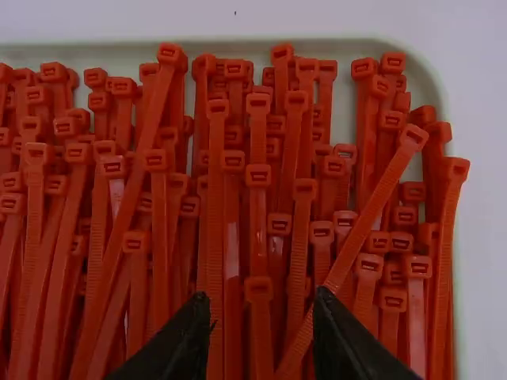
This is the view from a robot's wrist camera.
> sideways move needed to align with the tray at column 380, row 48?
Looks like 5.1 centimeters to the right.
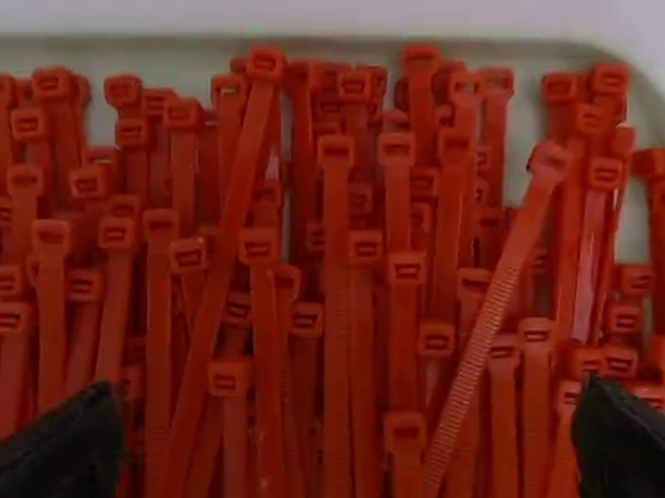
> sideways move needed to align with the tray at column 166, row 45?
Looks like 5.0 centimeters to the left.
